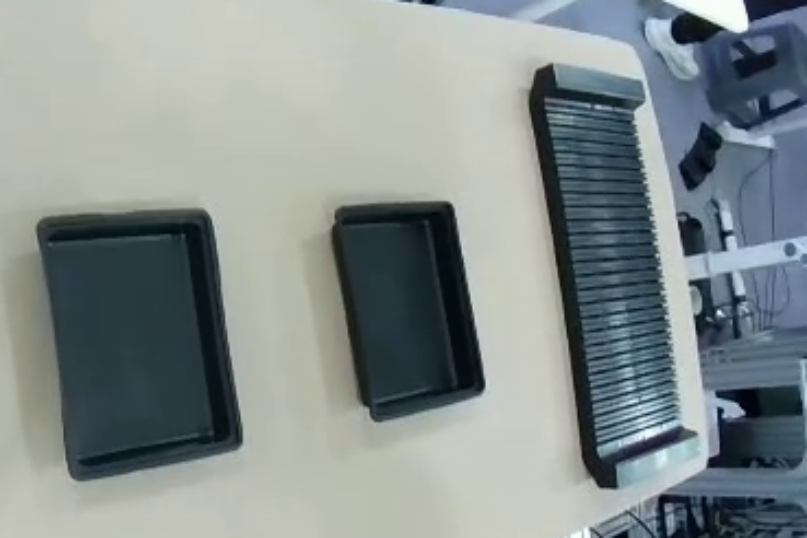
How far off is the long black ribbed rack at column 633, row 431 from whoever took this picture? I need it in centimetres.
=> Approximately 86.1 centimetres
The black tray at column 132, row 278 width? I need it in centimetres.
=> Approximately 12.8 centimetres
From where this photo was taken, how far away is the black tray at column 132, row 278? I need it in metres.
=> Approximately 0.599 metres
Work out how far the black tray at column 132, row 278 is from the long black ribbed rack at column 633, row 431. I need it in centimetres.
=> Approximately 60.2 centimetres
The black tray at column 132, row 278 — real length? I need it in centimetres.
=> Approximately 18.7 centimetres
